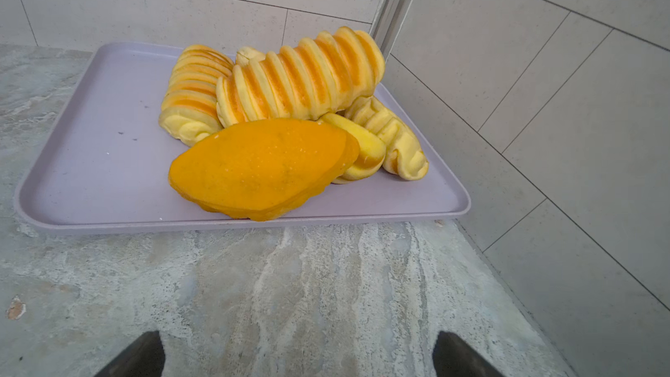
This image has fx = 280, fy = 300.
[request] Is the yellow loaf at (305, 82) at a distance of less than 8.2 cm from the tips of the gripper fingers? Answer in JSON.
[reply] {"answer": false}
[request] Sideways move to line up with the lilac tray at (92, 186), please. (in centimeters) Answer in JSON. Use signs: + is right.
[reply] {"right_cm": -15.0}
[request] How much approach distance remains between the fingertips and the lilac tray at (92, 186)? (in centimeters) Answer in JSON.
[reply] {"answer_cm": 12.9}
